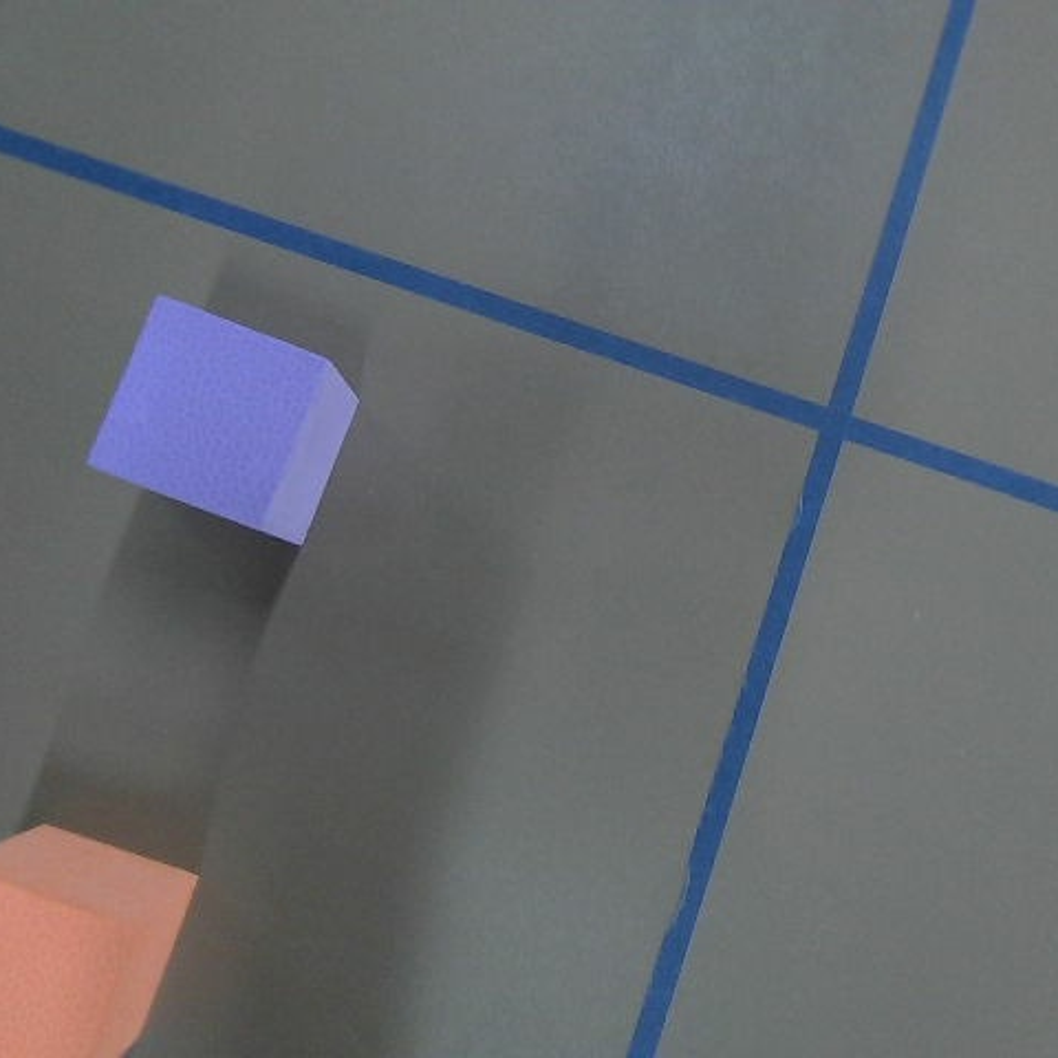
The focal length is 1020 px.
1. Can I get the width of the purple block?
approximately 7.7 centimeters
